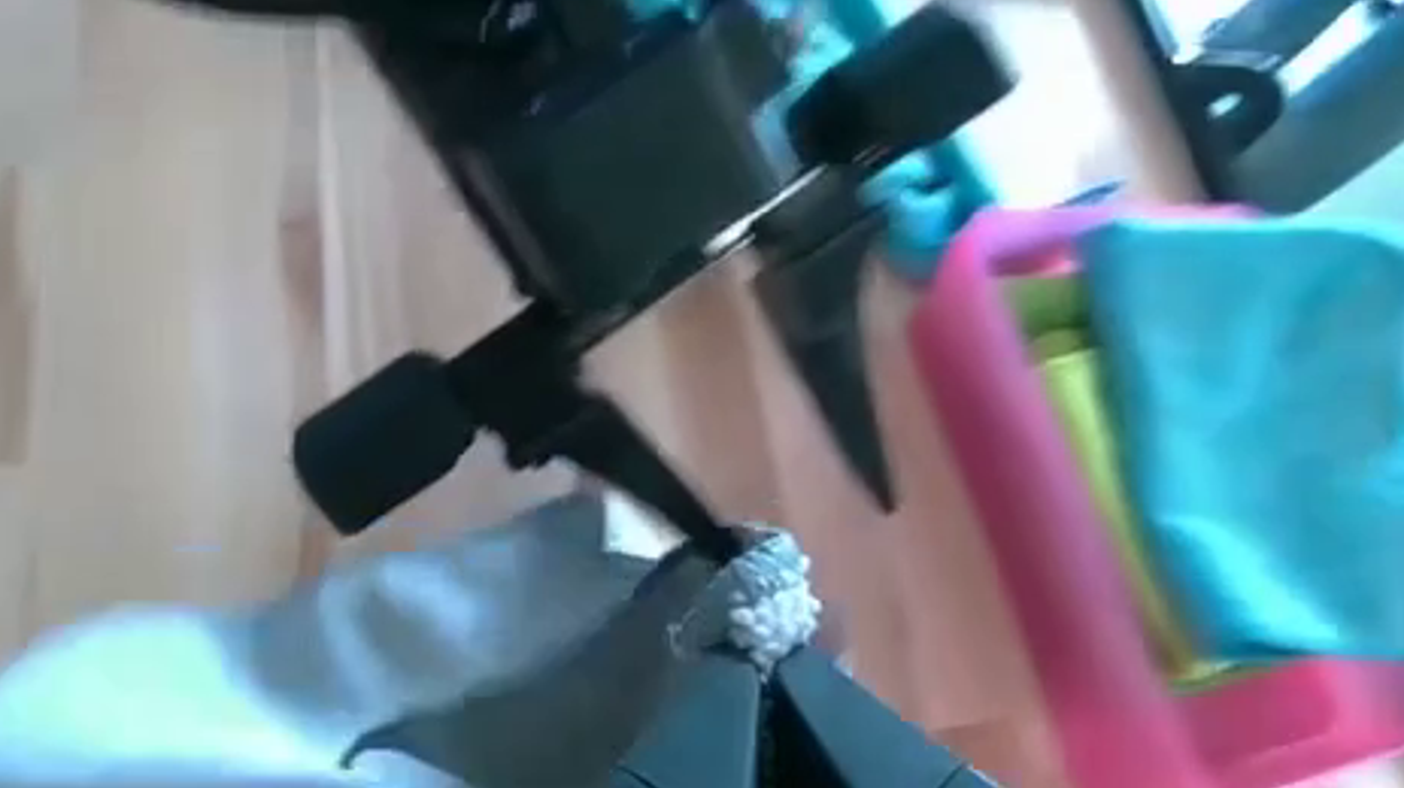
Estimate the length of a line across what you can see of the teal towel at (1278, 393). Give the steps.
Real size ≈ 18.6 cm
Edges: (1244, 221), (1331, 652)
Size in the image = sqrt((1331 - 1244)^2 + (652 - 221)^2) = 440 px
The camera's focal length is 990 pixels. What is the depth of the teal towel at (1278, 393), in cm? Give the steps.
Depth = focal length * real size / size in the image = 990 * 18.6 / 440 = 41.9 cm
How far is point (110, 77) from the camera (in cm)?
38.2
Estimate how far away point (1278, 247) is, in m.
0.423
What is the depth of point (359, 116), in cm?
41.4
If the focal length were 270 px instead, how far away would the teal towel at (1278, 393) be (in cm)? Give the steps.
Depth = focal length * real size / size in the image = 270 * 18.6 / 440 = 11.4 cm
